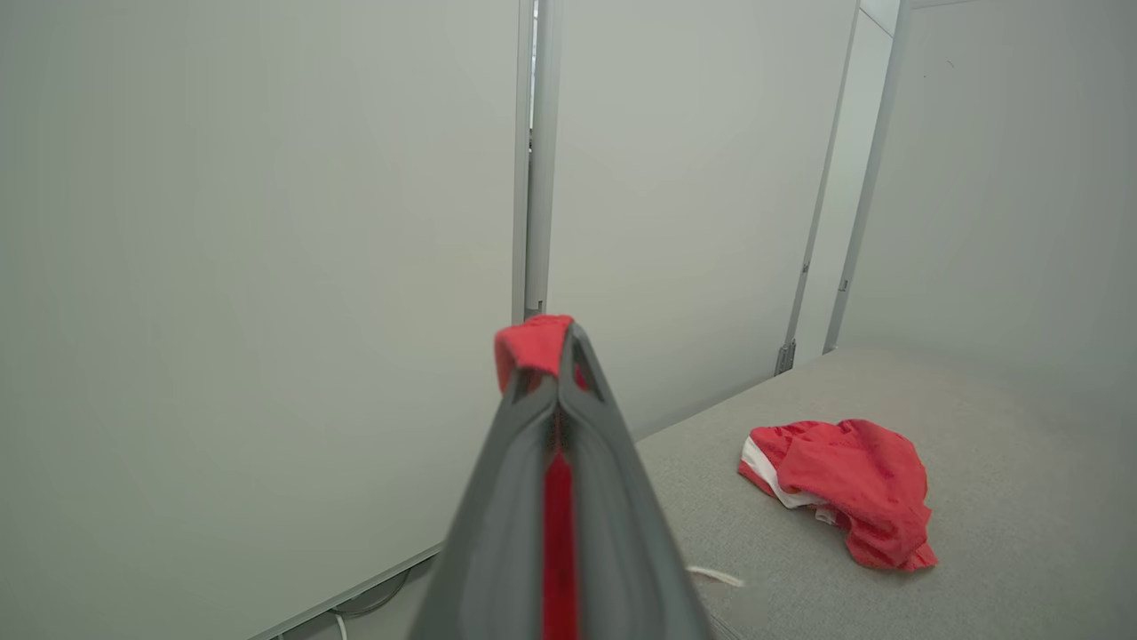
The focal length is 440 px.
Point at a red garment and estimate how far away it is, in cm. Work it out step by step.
Pixel: (846, 465)
Edge pixels: (826, 520), (892, 432)
Size in pixels = sqrt((892 - 826)^2 + (520 - 432)^2) = 110 px
Physical size ≈ 12.8 cm
Depth = focal length * physical size / size in pixels = 440 * 12.8 / 110 = 51.2 cm
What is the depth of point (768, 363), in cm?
143.4
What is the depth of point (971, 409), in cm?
74.8
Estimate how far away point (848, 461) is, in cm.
48.7
